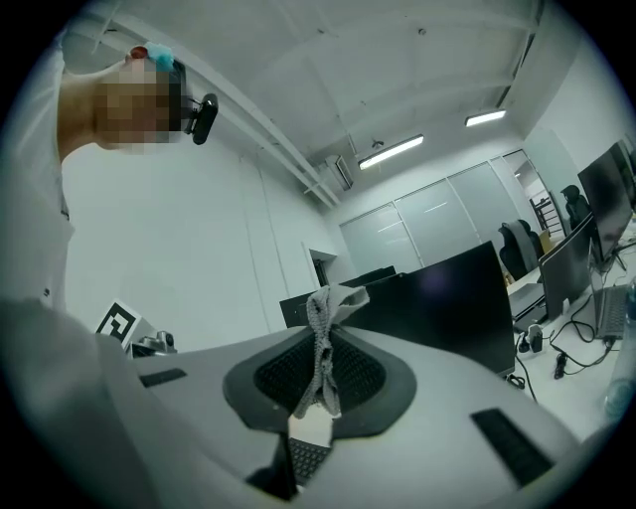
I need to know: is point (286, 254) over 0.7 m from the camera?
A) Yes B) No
A
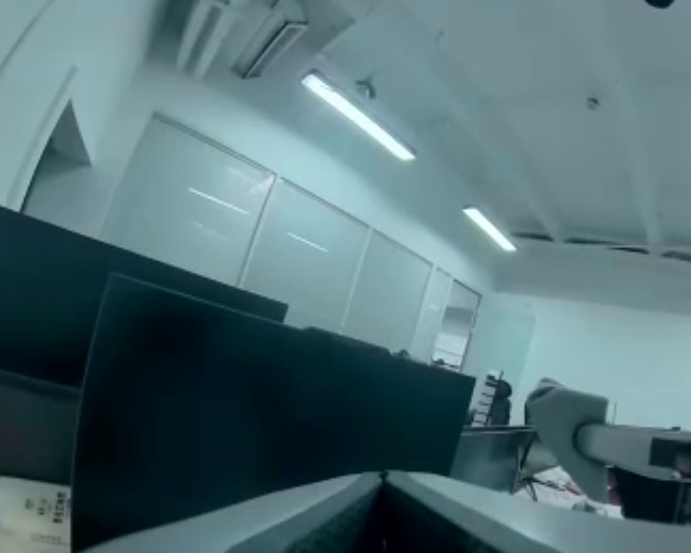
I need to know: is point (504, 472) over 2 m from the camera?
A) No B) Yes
A
